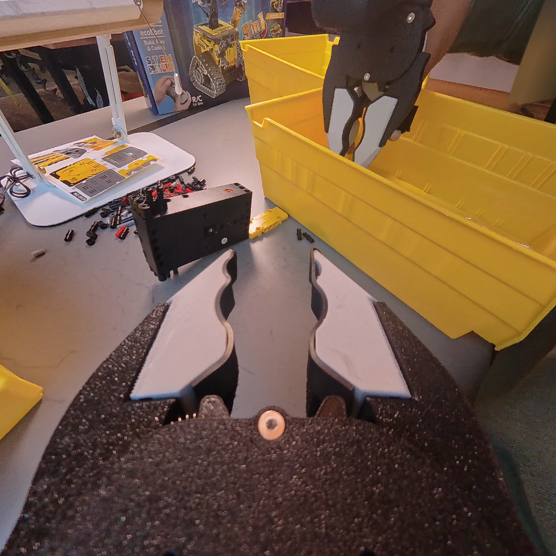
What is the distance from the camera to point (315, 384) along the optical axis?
0.078 meters

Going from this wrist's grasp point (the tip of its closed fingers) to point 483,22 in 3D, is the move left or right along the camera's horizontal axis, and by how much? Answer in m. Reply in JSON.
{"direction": "right", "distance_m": 0.183}

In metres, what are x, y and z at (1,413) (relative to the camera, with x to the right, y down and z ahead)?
(-0.156, 0.077, 0.132)

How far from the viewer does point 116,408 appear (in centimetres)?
5.9

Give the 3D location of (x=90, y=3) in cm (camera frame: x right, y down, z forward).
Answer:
(-17.9, -26.2, 22.3)

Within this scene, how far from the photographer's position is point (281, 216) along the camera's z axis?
0.925 feet

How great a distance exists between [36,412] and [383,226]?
284 mm

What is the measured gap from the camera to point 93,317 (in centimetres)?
20.4

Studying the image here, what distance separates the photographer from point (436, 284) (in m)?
0.178

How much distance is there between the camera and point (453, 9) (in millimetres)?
198

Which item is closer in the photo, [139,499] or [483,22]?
[139,499]

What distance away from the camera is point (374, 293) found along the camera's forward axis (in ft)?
0.742

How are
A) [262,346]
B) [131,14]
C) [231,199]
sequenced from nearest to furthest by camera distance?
[262,346]
[231,199]
[131,14]

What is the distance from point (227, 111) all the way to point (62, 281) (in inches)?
18.41

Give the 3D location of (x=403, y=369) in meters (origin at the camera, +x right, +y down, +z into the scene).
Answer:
(0.037, 0.027, 0.069)

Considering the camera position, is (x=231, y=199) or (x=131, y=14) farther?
(x=131, y=14)

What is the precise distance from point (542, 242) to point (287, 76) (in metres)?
0.405

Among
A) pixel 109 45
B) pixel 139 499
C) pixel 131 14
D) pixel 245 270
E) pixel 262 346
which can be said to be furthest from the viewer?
pixel 109 45

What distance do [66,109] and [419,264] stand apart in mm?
3035

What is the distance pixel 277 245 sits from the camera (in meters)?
0.263

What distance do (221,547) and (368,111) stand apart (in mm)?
306

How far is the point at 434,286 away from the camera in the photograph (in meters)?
0.181

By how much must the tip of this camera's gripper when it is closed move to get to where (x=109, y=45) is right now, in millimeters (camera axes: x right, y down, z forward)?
(-204, -269, 131)

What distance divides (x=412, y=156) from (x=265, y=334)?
32.0 cm

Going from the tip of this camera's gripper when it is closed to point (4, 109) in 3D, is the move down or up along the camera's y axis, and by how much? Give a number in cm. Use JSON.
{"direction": "up", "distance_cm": 149.0}

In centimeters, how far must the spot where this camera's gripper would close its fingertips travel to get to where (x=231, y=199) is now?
9.6

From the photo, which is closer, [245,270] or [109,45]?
[245,270]
